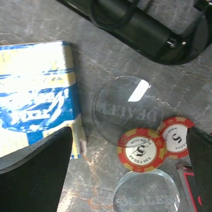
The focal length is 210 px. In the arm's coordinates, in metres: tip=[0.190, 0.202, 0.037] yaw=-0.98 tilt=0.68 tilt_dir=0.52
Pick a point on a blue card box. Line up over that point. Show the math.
Blue card box: at (28, 94)
Going straight down, the gripper lands at: (127, 119)
Gap right in the image: about -0.072 m
Gap up in the image: about 0.025 m
Image right, in the arm's axes = (cos(yaw), sin(yaw)) = (cos(-0.98), sin(-0.98)) = (0.557, -0.830)
Image up, in the arm's axes = (-sin(yaw), cos(yaw)) = (0.830, 0.557)
Move = gap right * image right + gap up * image up = -0.072 * (0.557, -0.830) + 0.025 * (0.830, 0.557) = (-0.019, 0.074) m
New position = tip + move = (0.190, 0.202) + (-0.019, 0.074) = (0.171, 0.276) m
Length of the move = sqrt((-0.019)^2 + 0.074^2) = 0.076 m
Lined up to begin with (within 0.02 m)? 0.076 >= 0.02, so no
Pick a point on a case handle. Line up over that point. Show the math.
Case handle: at (140, 30)
Going straight down, the gripper lands at: (127, 119)
Gap right in the image: about 0.008 m
Gap up in the image: about 0.069 m
Image right, in the arm's axes = (cos(yaw), sin(yaw)) = (cos(-0.98), sin(-0.98)) = (0.557, -0.830)
Image up, in the arm's axes = (-sin(yaw), cos(yaw)) = (0.830, 0.557)
Move = gap right * image right + gap up * image up = 0.008 * (0.557, -0.830) + 0.069 * (0.830, 0.557) = (0.062, 0.032) m
New position = tip + move = (0.190, 0.202) + (0.062, 0.032) = (0.252, 0.234) m
Length of the move = sqrt(0.062^2 + 0.032^2) = 0.070 m
Lined up to begin with (within 0.02 m)? 0.070 >= 0.02, so no
